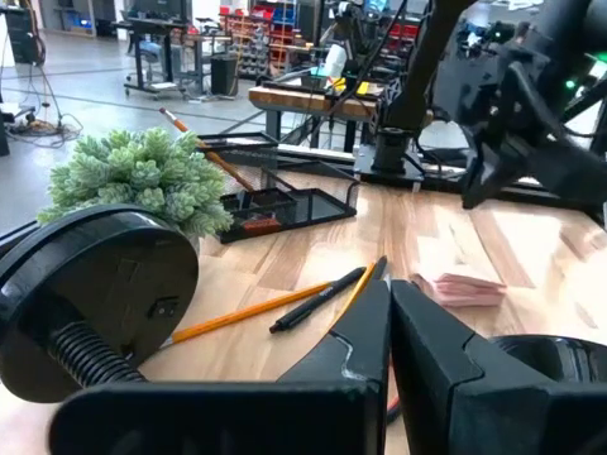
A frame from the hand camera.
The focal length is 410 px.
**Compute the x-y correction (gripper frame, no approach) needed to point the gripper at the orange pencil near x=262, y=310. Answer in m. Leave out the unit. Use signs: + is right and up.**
(-0.097, -0.134)

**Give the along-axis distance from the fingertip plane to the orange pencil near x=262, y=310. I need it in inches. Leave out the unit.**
8.6

